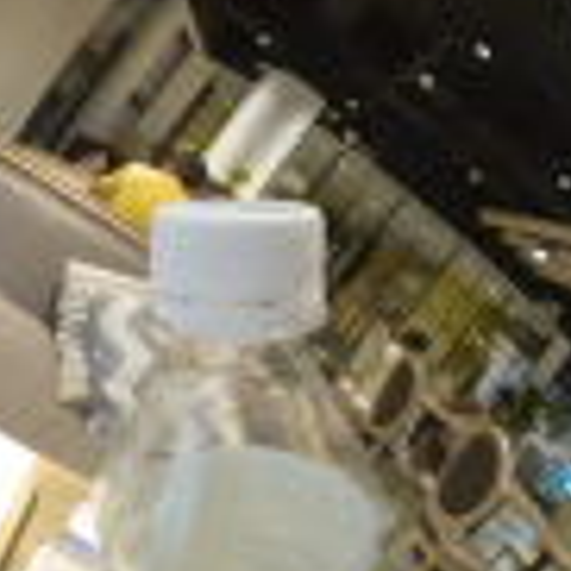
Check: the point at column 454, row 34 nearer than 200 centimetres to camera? nope
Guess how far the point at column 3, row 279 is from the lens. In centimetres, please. 135.3 centimetres
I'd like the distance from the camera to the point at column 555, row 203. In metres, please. 4.712 metres
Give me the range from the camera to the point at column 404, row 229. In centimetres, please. 621.1 centimetres
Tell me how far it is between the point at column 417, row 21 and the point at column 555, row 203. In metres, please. 2.172 metres
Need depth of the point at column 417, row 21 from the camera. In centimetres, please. 369.4 centimetres
